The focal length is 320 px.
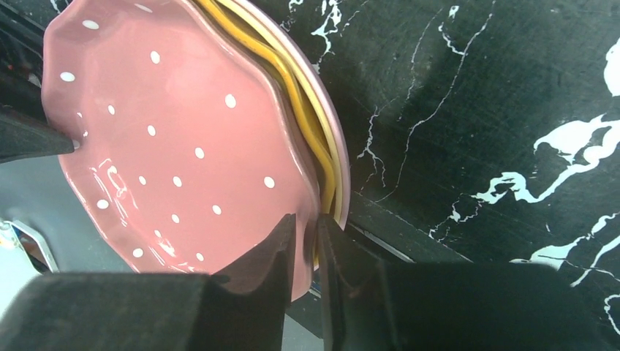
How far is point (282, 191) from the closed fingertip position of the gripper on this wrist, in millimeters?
15

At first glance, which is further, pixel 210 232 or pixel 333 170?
pixel 210 232

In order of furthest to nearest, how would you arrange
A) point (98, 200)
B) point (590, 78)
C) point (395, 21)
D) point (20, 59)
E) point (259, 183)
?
point (20, 59)
point (98, 200)
point (259, 183)
point (395, 21)
point (590, 78)

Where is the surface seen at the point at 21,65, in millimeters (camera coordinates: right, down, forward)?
(-296, -116, 321)

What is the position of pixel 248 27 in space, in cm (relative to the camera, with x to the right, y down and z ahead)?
(-2.5, -6.2, 13.0)

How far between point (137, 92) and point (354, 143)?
0.409 feet

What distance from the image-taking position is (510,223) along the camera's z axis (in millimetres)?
154

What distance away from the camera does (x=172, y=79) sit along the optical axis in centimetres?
16.0

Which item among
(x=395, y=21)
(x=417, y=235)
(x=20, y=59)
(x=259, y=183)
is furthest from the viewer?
(x=20, y=59)

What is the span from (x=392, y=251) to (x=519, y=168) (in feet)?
0.29

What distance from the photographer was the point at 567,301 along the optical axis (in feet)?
0.10

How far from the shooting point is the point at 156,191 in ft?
0.67

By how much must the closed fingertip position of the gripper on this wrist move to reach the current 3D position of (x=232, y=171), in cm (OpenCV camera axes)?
(-3.4, -2.2, 1.8)

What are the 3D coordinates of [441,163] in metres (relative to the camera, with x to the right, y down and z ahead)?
(0.065, -0.008, 0.157)

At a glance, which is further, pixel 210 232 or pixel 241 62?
pixel 210 232

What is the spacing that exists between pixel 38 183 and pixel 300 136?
0.51 m

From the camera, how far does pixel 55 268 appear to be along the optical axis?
617 mm

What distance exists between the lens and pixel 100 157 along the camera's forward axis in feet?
0.71

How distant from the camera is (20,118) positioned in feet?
0.62

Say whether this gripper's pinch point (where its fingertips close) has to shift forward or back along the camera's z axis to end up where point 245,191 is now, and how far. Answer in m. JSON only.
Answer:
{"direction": "forward", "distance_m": 0.020}

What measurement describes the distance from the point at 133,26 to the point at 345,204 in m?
0.14

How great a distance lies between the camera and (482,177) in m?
0.15

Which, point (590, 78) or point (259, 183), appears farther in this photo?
point (259, 183)

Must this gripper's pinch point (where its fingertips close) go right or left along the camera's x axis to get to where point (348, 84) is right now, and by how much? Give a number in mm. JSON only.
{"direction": "right", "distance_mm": 27}

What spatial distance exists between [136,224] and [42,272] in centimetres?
61.2

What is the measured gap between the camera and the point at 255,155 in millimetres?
156
